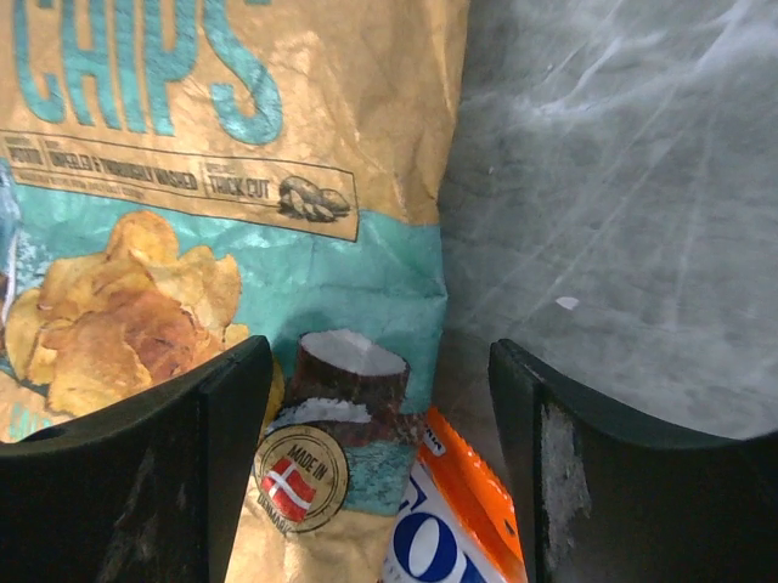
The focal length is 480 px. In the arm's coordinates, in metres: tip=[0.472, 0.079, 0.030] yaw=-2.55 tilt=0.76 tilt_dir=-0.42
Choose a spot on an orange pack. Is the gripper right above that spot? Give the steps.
Orange pack: pixel (468, 528)
Spot straight below the gripper: (388, 342)
Error right in the picture: about 0.029 m
Error up in the picture: about -0.057 m
Picture right, in the arm's axes = (cos(yaw), sin(yaw)) = (cos(-2.55), sin(-2.55)) = (-0.830, -0.558)
Picture up, in the arm's axes = (-sin(yaw), cos(yaw)) = (0.558, -0.830)
Move = error right * picture right + error up * picture up = 0.029 * (-0.830, -0.558) + (-0.057) * (0.558, -0.830) = (-0.056, 0.031) m
Goal = tip + move = (0.472, 0.079) + (-0.056, 0.031) = (0.416, 0.110) m
Length of the move = sqrt((-0.056)^2 + 0.031^2) = 0.064 m
Lined up (within 0.02 m)? 0.064 >= 0.02, so no
